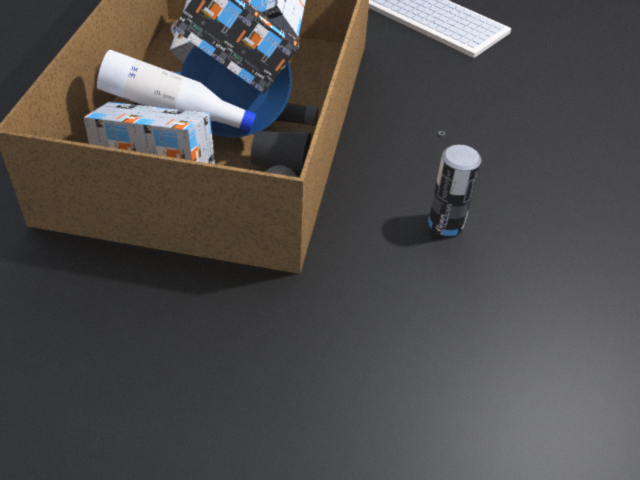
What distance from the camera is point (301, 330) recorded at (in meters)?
0.935

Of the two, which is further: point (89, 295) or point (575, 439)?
point (89, 295)

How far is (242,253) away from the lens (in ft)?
3.264

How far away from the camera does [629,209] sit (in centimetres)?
112.0

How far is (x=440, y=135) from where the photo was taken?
4.009 ft

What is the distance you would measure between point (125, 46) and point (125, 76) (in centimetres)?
24.2

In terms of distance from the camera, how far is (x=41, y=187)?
978 mm

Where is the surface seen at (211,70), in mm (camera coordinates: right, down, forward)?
(-172, -268, 1151)

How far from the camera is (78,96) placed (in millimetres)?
1121

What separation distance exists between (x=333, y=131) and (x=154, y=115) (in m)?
0.270

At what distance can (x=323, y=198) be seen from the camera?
110.9cm

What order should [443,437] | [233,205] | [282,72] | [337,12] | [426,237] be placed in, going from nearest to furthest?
1. [443,437]
2. [233,205]
3. [426,237]
4. [282,72]
5. [337,12]

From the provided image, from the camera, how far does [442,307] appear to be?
971 millimetres

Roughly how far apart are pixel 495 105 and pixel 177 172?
64.3cm

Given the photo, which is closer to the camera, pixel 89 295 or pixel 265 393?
pixel 265 393

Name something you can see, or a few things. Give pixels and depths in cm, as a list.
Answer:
- cup [280,150]: 108.6 cm
- bottle [166,90]: 105.9 cm

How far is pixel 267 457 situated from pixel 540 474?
305 mm

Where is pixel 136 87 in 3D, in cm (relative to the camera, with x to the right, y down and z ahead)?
(-26.6, -22.1, 105.5)
